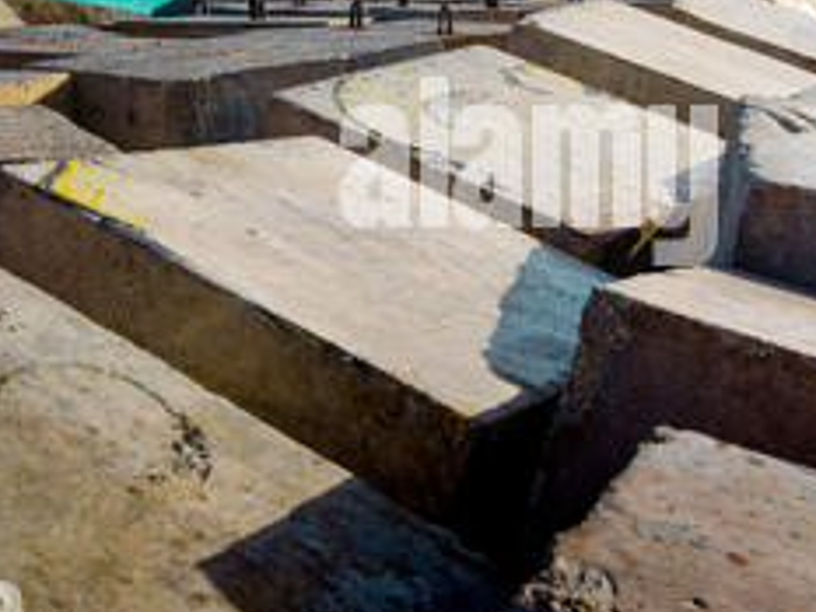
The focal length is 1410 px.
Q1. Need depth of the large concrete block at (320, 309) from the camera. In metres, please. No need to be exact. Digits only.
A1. 4.0

